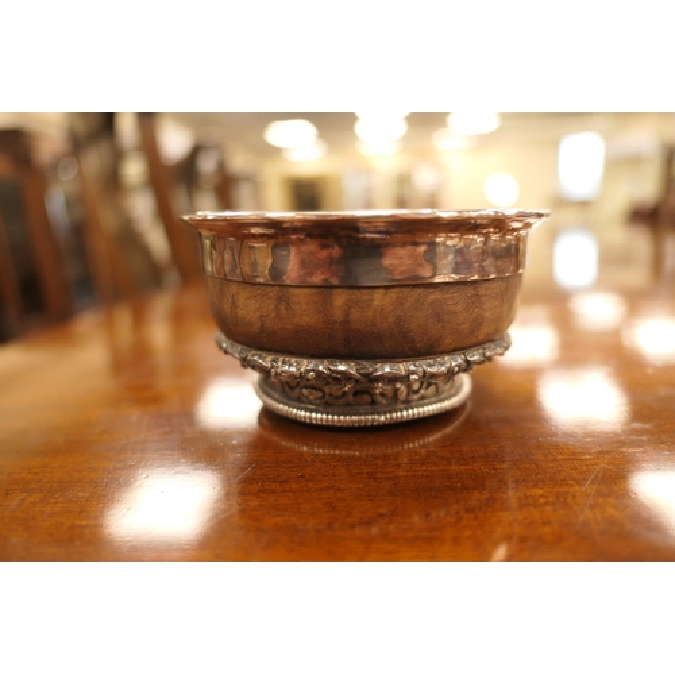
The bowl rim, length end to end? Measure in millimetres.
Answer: 121 mm
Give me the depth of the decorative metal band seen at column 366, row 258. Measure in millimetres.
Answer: 254 mm
